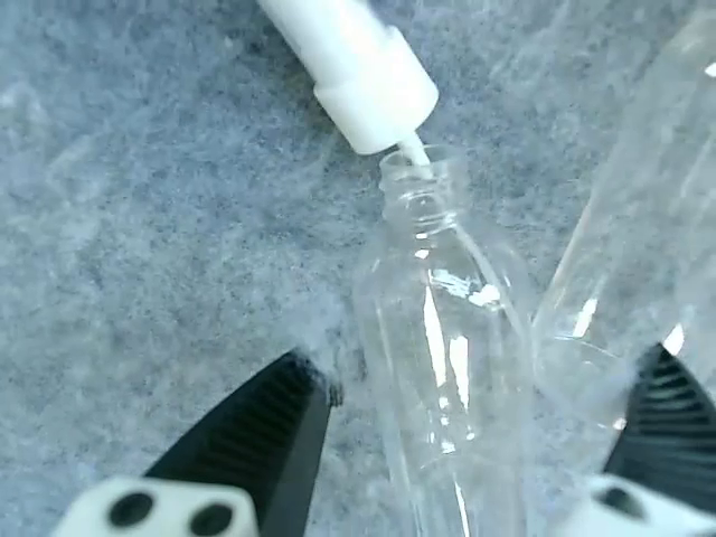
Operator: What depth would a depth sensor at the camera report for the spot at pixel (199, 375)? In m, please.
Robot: around 0.139 m
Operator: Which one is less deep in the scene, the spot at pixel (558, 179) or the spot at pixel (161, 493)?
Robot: the spot at pixel (161, 493)
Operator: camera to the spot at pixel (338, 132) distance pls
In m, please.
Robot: around 0.107 m
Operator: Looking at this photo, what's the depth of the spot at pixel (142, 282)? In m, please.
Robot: around 0.127 m
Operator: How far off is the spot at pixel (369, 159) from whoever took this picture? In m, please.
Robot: around 0.109 m
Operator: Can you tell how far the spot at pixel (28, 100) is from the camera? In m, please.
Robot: around 0.109 m
